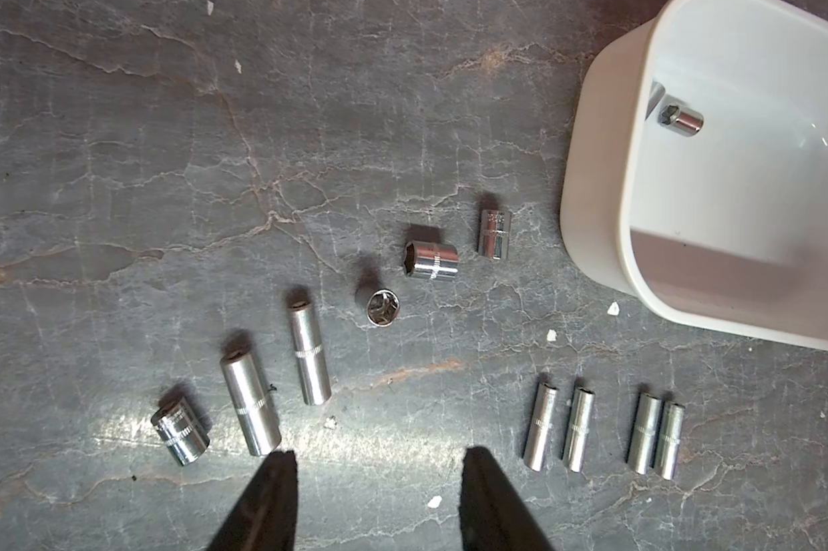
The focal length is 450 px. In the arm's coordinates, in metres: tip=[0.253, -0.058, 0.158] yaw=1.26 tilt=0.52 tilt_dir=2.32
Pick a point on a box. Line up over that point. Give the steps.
Box: pixel (594, 167)
Going straight down, the gripper lands at: (303, 318)
Error right in the picture ≈ 0.153 m
Error up in the picture ≈ 0.072 m
Picture right, in the arm's axes = (cos(yaw), sin(yaw)) = (cos(1.26), sin(1.26)) = (0.306, 0.952)
Picture up, in the arm's axes = (-sin(yaw), cos(yaw)) = (-0.952, 0.306)
Move = error right × picture right + error up × picture up = 0.153 × (0.306, 0.952) + 0.072 × (-0.952, 0.306) = (-0.022, 0.168) m
Goal = tip + move = (0.253, -0.058) + (-0.022, 0.168) = (0.231, 0.110) m
Distance to move = √((-0.022)² + 0.168²) = 0.169 m
Lined up to begin with (within 0.02 m)? 0.169 ≥ 0.02, so no
